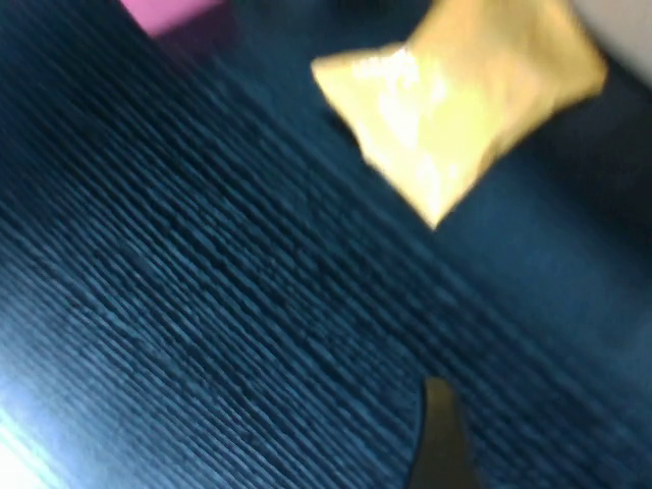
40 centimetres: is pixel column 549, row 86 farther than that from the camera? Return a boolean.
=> false
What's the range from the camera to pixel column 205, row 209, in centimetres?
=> 24.7 centimetres
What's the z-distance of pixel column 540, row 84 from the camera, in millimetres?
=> 220 millimetres
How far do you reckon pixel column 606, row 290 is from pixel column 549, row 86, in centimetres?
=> 7.9 centimetres
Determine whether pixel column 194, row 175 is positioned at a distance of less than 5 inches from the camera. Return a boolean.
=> false
